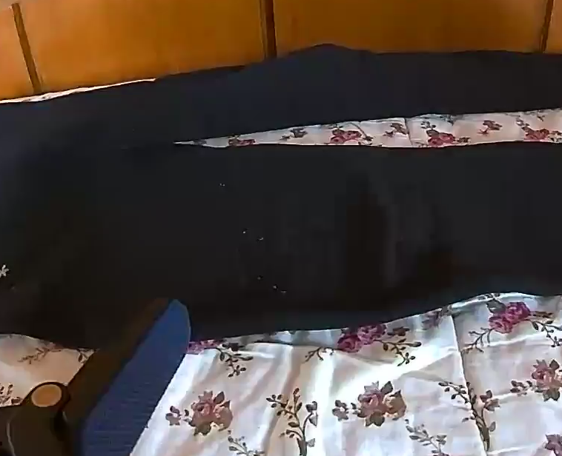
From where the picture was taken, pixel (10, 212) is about 39.2 cm away.
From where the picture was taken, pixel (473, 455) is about 20.8 cm away.
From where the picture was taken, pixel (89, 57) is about 58.7 cm away.
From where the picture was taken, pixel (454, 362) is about 25.1 cm away.
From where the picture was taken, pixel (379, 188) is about 35.5 cm away.
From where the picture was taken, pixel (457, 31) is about 52.2 cm away.
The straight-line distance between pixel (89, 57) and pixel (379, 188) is 47.8 cm.
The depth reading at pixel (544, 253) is 28.6 cm.
